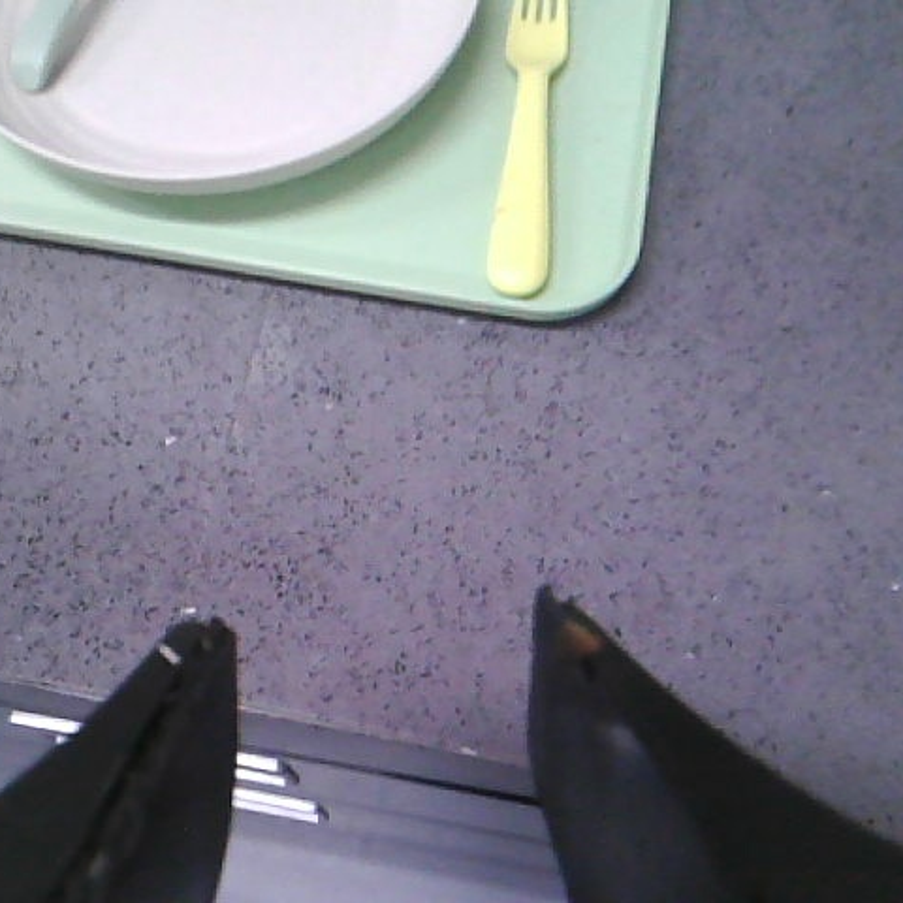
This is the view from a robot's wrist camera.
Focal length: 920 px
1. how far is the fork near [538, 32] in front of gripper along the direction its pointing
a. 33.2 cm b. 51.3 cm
a.
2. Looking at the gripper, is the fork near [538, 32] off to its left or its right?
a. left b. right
b.
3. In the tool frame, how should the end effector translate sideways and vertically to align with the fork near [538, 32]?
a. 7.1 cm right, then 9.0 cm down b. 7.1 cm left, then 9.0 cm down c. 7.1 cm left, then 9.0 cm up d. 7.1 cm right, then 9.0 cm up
d.
